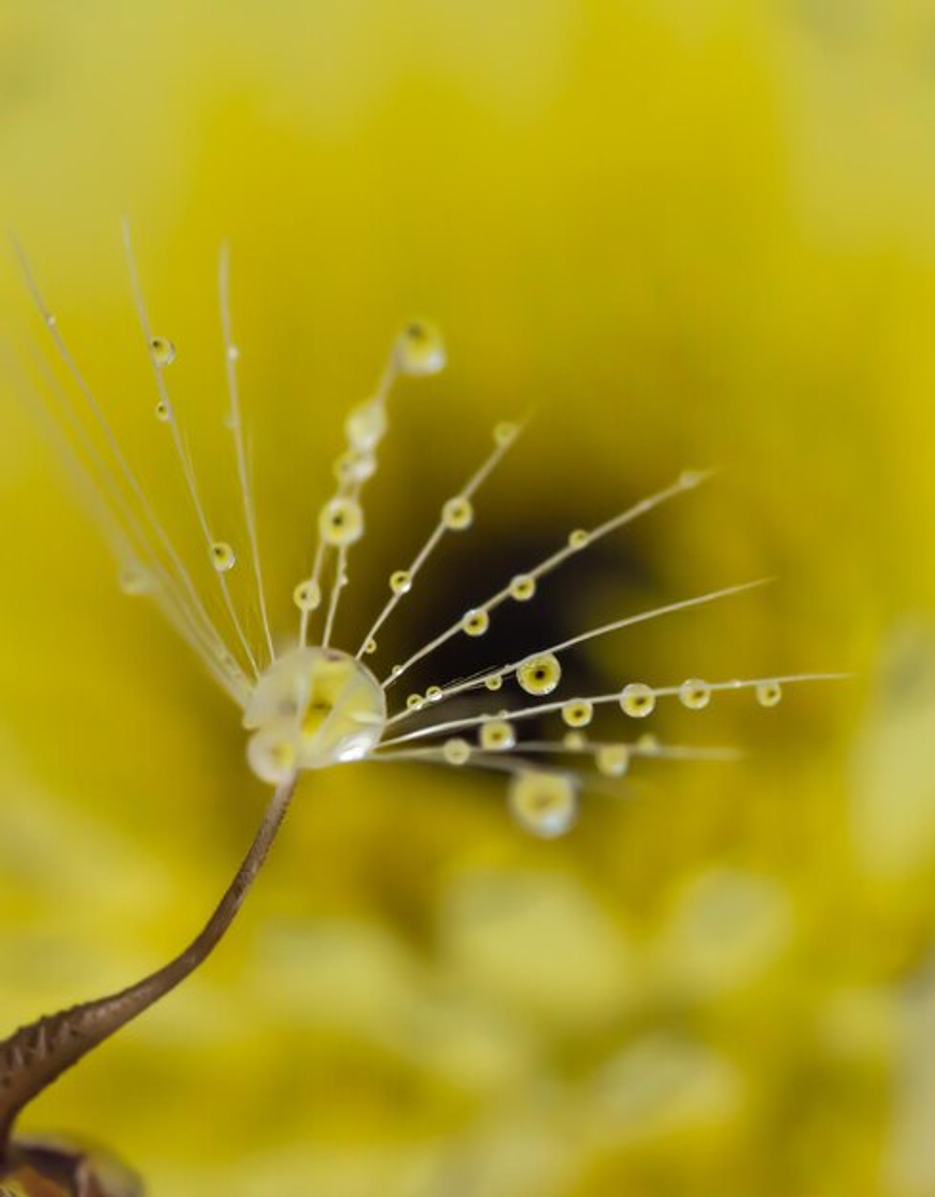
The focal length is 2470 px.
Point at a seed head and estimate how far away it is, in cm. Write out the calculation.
Pixel: (327, 675)
Edge pixels: (23, 268), (706, 756)
Apparent size = √((706 − 23)² + (756 − 268)²) = 839 px
Actual size ≈ 1.1 cm
Depth = focal length × actual size / apparent size = 2470 × 1.1 / 839 = 3.2 cm
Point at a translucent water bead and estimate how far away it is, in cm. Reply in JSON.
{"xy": [312, 714], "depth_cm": 3.2}
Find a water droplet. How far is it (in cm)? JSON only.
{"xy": [543, 802], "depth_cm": 3.1}
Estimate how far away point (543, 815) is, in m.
0.03
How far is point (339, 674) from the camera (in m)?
0.03
